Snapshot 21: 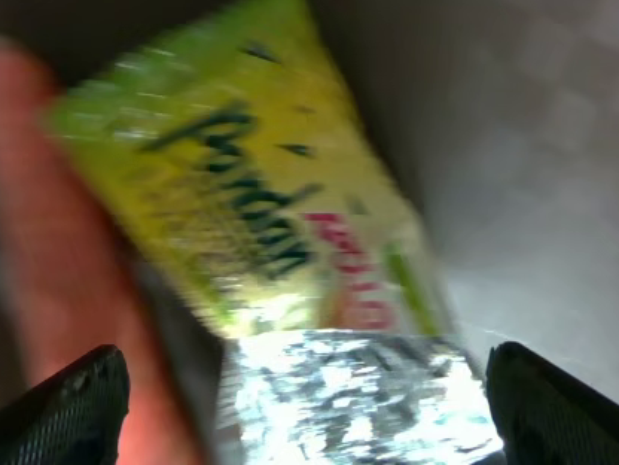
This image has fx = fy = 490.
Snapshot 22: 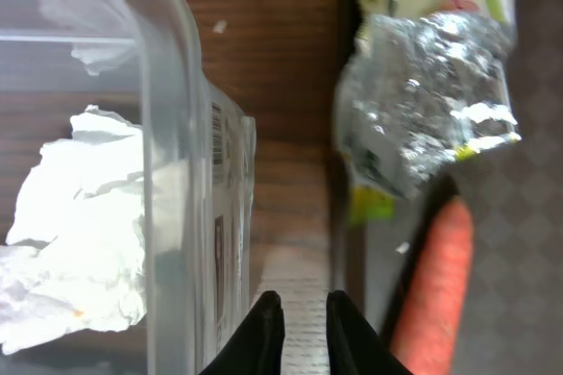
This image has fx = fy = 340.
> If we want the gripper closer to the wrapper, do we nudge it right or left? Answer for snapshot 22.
right
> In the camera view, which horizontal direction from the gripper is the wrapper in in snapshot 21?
left
